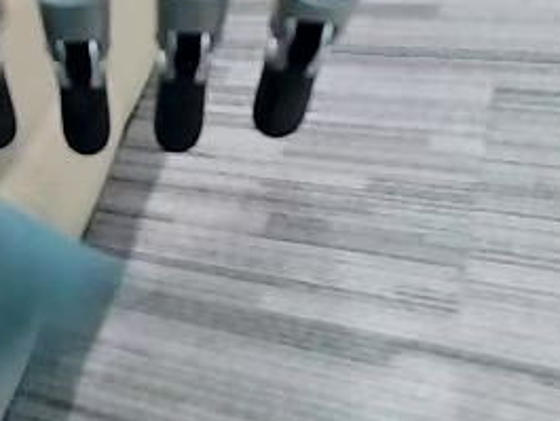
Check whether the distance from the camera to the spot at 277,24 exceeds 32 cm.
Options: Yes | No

No

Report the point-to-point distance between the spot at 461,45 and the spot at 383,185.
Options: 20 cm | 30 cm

20 cm

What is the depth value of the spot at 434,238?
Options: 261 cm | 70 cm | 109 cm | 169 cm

70 cm

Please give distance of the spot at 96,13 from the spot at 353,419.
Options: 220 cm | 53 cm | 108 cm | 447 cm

53 cm

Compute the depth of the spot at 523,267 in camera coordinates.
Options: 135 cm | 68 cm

68 cm

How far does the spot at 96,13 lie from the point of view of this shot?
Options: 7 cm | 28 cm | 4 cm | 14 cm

14 cm

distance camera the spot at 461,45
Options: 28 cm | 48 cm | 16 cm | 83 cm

83 cm

